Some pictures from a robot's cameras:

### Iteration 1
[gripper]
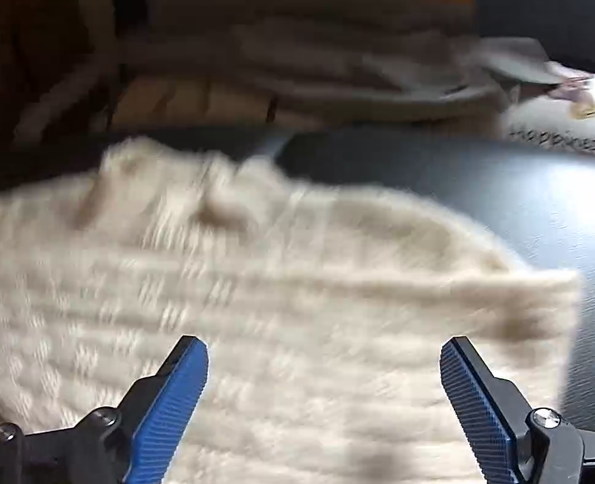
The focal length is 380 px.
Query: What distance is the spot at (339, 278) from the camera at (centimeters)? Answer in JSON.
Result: {"answer_cm": 18.6}
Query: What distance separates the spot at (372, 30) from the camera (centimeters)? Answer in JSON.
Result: {"answer_cm": 56.4}

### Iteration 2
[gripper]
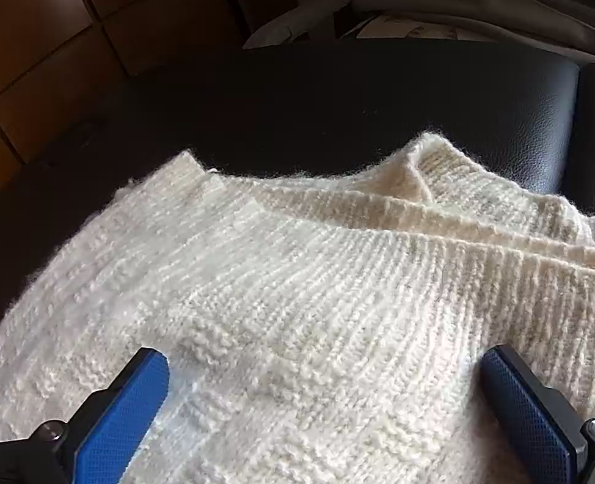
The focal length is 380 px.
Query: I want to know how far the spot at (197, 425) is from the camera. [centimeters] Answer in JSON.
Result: {"answer_cm": 9.4}
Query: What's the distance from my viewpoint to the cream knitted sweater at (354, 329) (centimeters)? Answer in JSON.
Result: {"answer_cm": 10.5}
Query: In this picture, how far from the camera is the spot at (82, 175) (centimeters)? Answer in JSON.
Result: {"answer_cm": 43.9}
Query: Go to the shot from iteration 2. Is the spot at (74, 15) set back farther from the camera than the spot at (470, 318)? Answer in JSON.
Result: {"answer": true}

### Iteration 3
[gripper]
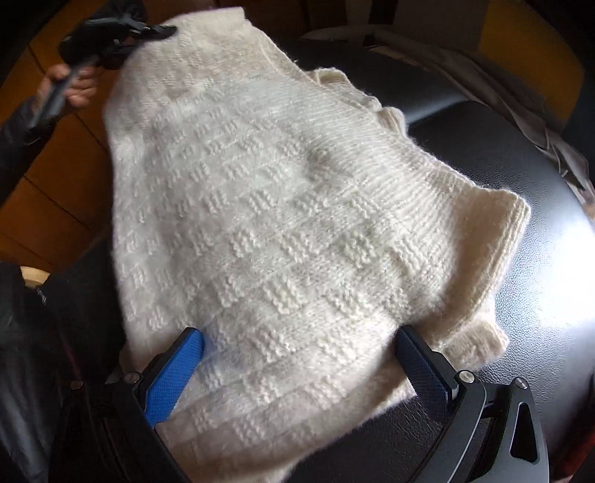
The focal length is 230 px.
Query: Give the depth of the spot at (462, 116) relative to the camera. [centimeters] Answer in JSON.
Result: {"answer_cm": 19.7}
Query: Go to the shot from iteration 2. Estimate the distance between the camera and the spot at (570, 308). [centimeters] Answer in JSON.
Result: {"answer_cm": 9.1}
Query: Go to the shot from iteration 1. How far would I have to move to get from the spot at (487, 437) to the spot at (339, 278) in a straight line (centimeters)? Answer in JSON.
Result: {"answer_cm": 11.8}
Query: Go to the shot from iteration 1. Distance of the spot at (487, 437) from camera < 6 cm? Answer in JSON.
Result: {"answer": false}
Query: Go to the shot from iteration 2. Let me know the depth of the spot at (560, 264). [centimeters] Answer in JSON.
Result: {"answer_cm": 9.9}
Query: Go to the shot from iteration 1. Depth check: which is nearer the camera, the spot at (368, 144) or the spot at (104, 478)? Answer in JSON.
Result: {"answer": "spot at (104, 478)"}
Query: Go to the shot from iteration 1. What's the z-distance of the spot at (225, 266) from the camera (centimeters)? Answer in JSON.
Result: {"answer_cm": 19.7}
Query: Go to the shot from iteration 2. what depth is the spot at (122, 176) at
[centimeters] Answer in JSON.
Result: {"answer_cm": 37.6}
